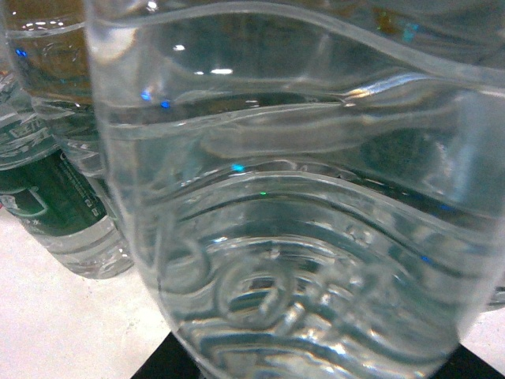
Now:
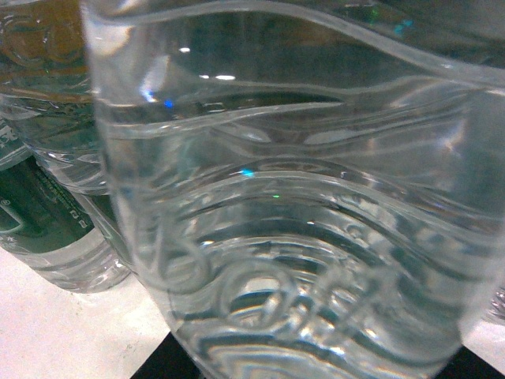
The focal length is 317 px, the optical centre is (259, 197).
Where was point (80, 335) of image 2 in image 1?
[88, 315]
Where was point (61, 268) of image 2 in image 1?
[74, 252]
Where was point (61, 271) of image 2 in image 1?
[73, 255]
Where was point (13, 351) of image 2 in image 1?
[31, 327]
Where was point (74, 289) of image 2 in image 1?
[85, 273]
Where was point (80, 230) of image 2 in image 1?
[92, 218]
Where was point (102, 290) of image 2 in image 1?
[109, 276]
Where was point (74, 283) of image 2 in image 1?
[85, 268]
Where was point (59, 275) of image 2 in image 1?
[72, 259]
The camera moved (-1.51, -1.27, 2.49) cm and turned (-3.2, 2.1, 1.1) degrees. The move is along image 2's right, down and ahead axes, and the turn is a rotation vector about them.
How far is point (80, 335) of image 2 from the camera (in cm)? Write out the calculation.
Match in image 1: (88, 315)
Lens distortion: small
Without the rotation = (88, 315) rotated by (3.2, -2.1, -1.1) degrees = (78, 301)
Shift in y = 301 - 335 = -34 px
Pixels from centre = 301 - 197 = 104 px
Depth = (focal length × move down - pixels from centre × move ahead) / shift = (317 × (-1.27) - 104 × 2.49) / (-34) = (-402.59 - 258.96) / (-34) = -661.55 / (-34) = 19.5 cm
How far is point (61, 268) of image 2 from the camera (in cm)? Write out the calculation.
Match in image 1: (74, 252)
Lens distortion: small
Without the rotation = (74, 252) rotated by (3.2, -2.1, -1.1) degrees = (61, 239)
Shift in y = 239 - 268 = -29 px
Pixels from centre = 239 - 197 = 42 px
Depth = (focal length × move down - pixels from centre × move ahead) / shift = (317 × (-1.27) - 42 × 2.49) / (-29) = (-402.59 - 104.58) / (-29) = -507.17 / (-29) = 17.5 cm
